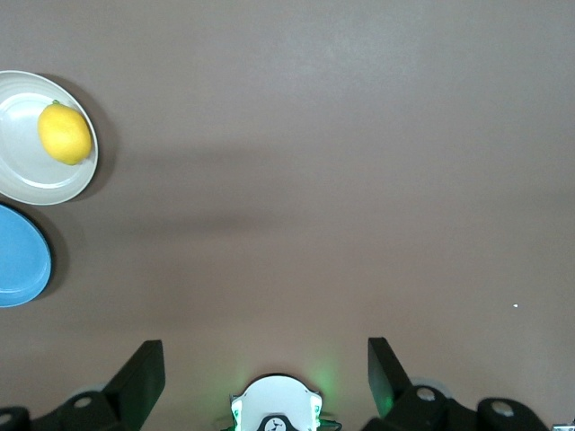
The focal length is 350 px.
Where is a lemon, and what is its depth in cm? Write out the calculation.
Location: (63, 127)
Endpoints: (46, 151), (82, 116)
Span in the image = √((82 - 46)² + (151 - 116)²) = 50 px
True span ≈ 6.9 cm
Depth = focal length × true span / span in the image = 350 × 6.9 / 50 = 48.3 cm
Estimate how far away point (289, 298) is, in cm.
64.4
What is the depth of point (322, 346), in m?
0.68
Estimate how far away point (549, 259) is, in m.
0.64
